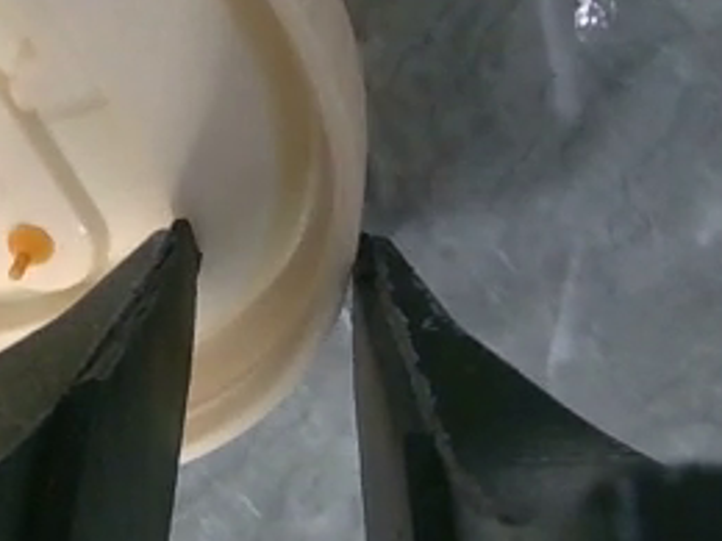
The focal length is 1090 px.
1. What is the distance between the camera and the point at x=84, y=312 (cm)? A rough figure will do.
11 cm
2. is the point at x=248, y=367 behind the point at x=417, y=398 depth-wise
(Y/N)
Y
3. Looking at this photo, what's the depth of the point at x=254, y=439 (cm)? A rough figure will do.
19 cm
4. How far would I have to move to get from the point at x=84, y=312 to the point at x=287, y=334 in a straight line (cm)? A rough figure will do.
5 cm
5. Give the 3D distance separating the point at x=254, y=439 and the point at x=720, y=522. Use cm. A rough figure will do.
16 cm
6. Tell me if the point at x=517, y=56 is nearer to the camera than 21 cm. (Y/N)
Y
7. What's the depth to the point at x=720, y=522 (cm)? A rough figure will do.
3 cm
8. How much distance separates the camera from the point at x=287, y=334 (cm)? A rough figure will do.
16 cm
